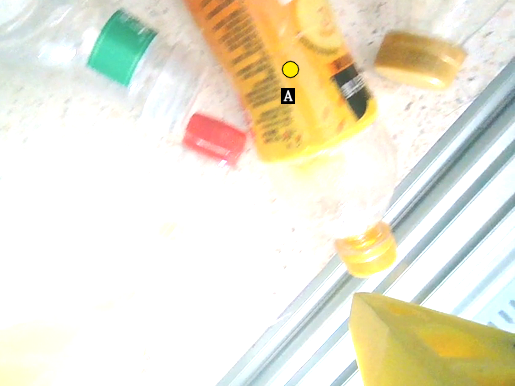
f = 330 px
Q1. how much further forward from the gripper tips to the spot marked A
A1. 2.9 inches

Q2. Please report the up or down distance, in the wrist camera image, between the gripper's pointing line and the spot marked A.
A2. up: 2.2 inches

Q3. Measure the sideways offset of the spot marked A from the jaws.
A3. right: 0.6 inches

